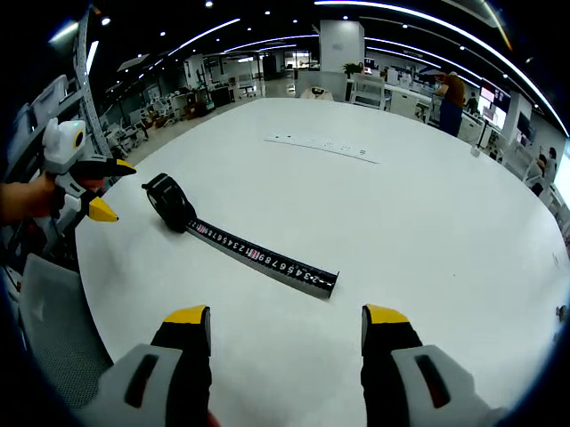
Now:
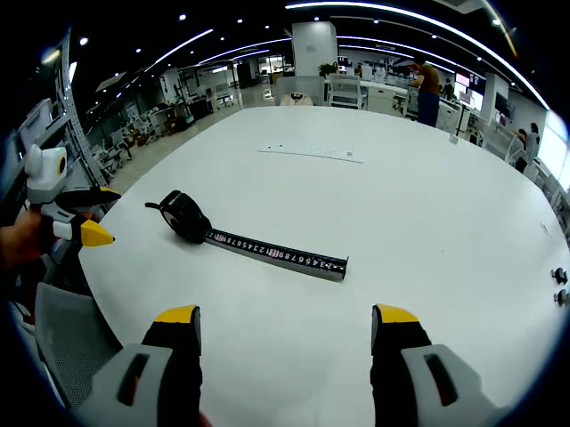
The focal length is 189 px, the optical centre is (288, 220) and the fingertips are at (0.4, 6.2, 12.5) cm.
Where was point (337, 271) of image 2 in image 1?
[322, 287]
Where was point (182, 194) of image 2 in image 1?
[167, 177]
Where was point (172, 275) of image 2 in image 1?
[149, 262]
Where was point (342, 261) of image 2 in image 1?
[331, 276]
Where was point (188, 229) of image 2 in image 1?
[169, 215]
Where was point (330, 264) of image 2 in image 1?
[316, 277]
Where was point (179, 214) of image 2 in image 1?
[161, 199]
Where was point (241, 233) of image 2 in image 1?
[226, 227]
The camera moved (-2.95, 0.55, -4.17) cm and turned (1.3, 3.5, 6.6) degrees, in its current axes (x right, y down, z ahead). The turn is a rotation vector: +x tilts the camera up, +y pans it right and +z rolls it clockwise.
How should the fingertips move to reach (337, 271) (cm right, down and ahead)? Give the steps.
In image 1: (322, 287)
Lens distortion: small
Corrected for the turn = (322, 287) rotated by (-1.3, -3.5, -6.6) degrees = (318, 287)
Disparity in x = 318 − 337 = -19 px
Pixels from centre = 318 − 288 = 30 px
Depth = (focal length × move right − pixels from centre × move ahead) / disparity = (189 × (-2.95) − 30 × (-4.17)) / (-19) = (-557.55 − (-125.1)) / (-19) = -432.45 / (-19) = 22.8 cm
Right of the camera ≈ 6.2 cm
Down from the camera ≈ 6.5 cm
From the fingertips = (right, down, depth) − fingertips = (6.2, 6.5, 22.8) − (0.4, 6.2, 12.5) = (5.8, 0.3, 10.3) cm
If I closed now, would that point be between the fingertips? no
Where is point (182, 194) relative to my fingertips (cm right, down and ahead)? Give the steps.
In image 1: (167, 177)
Lens distortion: too large to triangulate
Estimated depth ≈ 27.4 cm
Right of the camera ≈ -17.5 cm
Down from the camera ≈ -4.3 cm
From the fingertips = (right, down, depth) − fingertips = (-17.5, -4.3, 27.4) − (0.4, 6.2, 12.5) = (-17.9, -10.5, 14.9) cm
If I closed now, would that point be between the fingertips? no
